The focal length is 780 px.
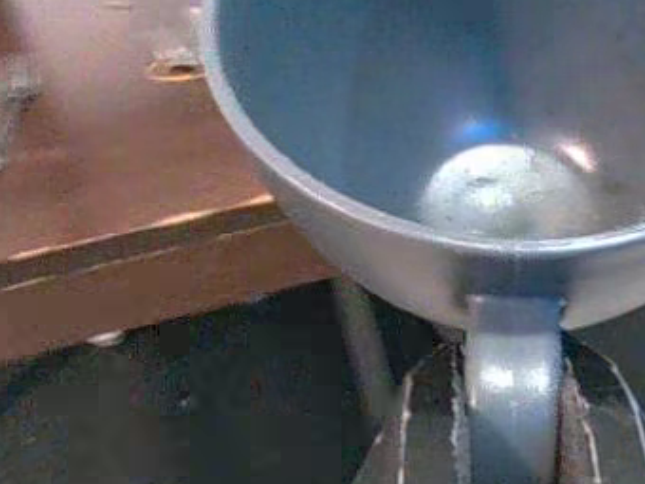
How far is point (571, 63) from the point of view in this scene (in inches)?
6.52

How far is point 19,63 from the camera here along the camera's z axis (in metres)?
0.634

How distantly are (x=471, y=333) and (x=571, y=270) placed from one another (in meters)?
0.015

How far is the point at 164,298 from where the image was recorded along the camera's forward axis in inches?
16.24

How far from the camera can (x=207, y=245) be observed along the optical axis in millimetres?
406

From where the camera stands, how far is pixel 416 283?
0.318ft

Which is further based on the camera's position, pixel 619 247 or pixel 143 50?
pixel 143 50

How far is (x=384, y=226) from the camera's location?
8.8cm

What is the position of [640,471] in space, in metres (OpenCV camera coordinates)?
(0.032, 0.023, 0.073)

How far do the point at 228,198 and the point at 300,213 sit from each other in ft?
1.023

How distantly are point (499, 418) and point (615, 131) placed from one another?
0.098 m

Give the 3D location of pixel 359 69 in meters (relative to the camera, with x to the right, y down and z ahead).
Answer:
(0.008, -0.035, 0.160)

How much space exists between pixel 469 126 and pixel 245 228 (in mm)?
238

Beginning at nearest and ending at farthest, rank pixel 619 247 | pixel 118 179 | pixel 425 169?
pixel 619 247 < pixel 425 169 < pixel 118 179

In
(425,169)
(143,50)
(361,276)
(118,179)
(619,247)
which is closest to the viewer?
(619,247)

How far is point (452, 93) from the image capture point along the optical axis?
0.176 m

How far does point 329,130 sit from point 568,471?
0.092 m

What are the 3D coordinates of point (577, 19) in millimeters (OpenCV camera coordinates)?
(54, -47, 159)

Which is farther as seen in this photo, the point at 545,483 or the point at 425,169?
the point at 425,169

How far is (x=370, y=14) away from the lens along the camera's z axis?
0.512ft

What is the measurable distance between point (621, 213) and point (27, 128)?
0.449 metres

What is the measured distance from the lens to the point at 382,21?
0.523 feet
